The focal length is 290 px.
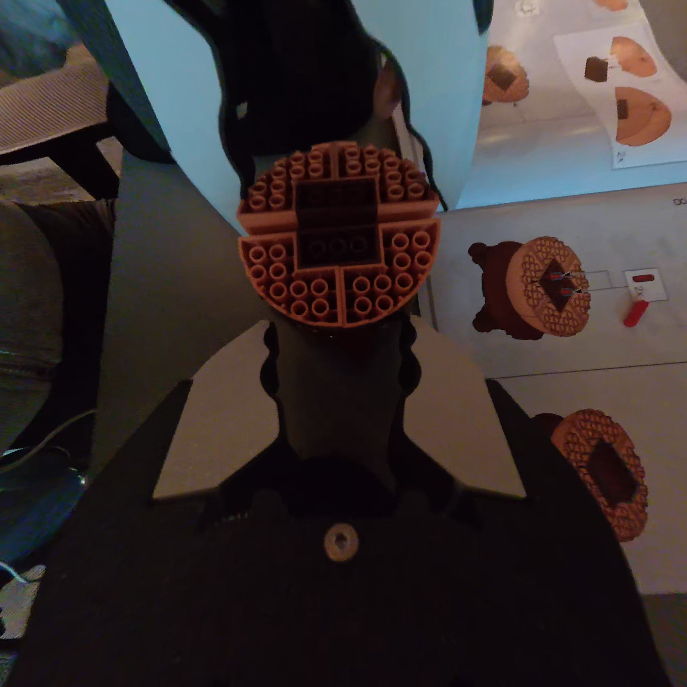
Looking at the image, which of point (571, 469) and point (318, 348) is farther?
point (318, 348)

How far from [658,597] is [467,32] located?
22.3 cm

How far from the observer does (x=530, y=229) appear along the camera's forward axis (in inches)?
6.52

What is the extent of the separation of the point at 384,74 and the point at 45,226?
1.056 ft

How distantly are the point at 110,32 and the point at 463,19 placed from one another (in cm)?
9.9

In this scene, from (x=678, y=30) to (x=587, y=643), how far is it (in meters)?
0.343

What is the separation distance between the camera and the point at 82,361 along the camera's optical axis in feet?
0.714

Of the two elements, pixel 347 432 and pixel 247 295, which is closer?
pixel 347 432

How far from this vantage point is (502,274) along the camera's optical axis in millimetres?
161

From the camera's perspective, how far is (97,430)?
0.161 metres

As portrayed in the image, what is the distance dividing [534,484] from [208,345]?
161mm

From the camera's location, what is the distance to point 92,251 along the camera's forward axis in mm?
279

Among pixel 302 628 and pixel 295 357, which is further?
pixel 295 357

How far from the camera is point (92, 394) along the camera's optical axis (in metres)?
0.220

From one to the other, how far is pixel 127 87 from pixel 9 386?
0.191m

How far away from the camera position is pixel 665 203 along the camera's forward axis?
16.2cm

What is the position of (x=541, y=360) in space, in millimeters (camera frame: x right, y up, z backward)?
(103, -9, -150)

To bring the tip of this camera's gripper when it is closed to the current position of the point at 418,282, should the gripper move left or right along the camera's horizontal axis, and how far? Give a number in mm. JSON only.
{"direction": "right", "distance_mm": 30}

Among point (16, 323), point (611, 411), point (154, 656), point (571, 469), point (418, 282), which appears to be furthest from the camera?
point (16, 323)

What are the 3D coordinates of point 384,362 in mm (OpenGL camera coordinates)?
(22, -10, -156)

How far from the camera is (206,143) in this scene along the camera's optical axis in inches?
4.13

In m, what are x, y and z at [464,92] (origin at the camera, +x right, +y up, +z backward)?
(0.037, 0.077, -0.088)

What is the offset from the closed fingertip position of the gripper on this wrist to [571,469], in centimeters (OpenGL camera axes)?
(5.3, -3.9, 7.8)

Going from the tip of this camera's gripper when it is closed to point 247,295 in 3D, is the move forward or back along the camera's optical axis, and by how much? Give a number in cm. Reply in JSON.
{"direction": "forward", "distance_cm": 2.9}

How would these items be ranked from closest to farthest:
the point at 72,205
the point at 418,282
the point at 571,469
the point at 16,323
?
the point at 571,469
the point at 418,282
the point at 16,323
the point at 72,205

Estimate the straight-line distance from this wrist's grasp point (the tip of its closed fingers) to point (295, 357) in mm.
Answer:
36

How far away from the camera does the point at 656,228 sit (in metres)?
0.159
